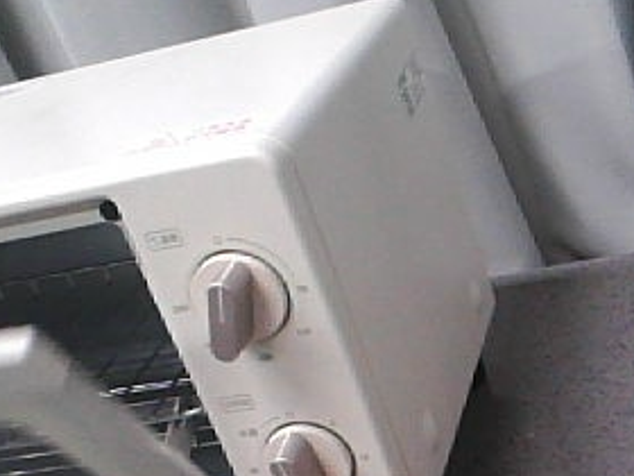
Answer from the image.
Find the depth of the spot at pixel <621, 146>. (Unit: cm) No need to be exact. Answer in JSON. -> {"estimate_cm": 68}
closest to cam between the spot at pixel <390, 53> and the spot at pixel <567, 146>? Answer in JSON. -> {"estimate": "spot at pixel <390, 53>"}
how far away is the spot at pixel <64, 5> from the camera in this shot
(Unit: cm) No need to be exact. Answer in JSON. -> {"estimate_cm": 73}
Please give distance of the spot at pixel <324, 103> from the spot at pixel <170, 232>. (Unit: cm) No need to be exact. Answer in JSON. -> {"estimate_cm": 8}
